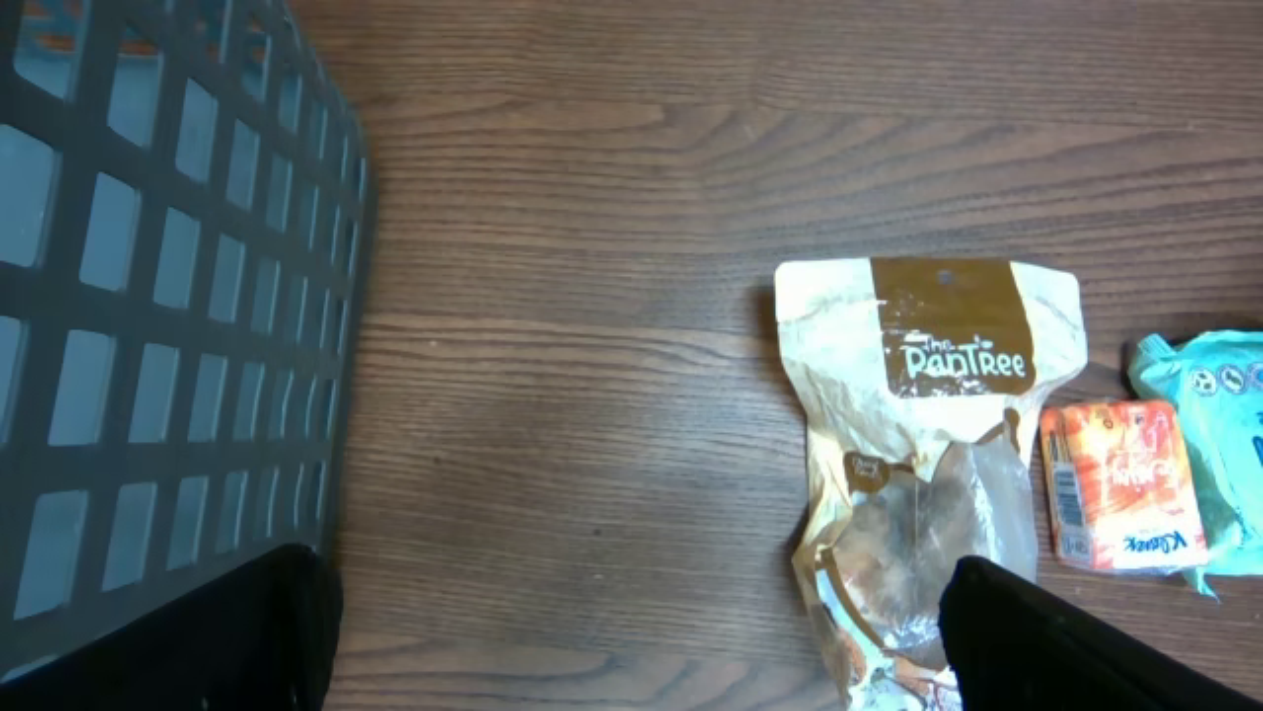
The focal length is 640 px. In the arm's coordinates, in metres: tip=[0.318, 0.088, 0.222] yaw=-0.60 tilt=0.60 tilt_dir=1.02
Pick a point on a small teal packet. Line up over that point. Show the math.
Small teal packet: at (1204, 374)
Where the gripper would land: (645, 490)
Offset right in the picture ≈ 0.261 m
Offset up in the picture ≈ 0.057 m
Picture right, in the arm's axes = (cos(yaw), sin(yaw)) = (cos(-0.60), sin(-0.60)) = (0.825, -0.565)
Picture up, in the arm's axes = (-sin(yaw), cos(yaw)) = (0.565, 0.825)
Move = offset right × picture right + offset up × picture up = 0.261 × (0.825, -0.565) + 0.057 × (0.565, 0.825) = (0.248, -0.100) m
Goal = tip + move = (0.318, 0.088) + (0.248, -0.100) = (0.566, -0.012) m
Distance to move = √(0.248² + (-0.100)²) = 0.267 m
Lined up to begin with (within 0.02 m)? 0.267 ≥ 0.02, so no
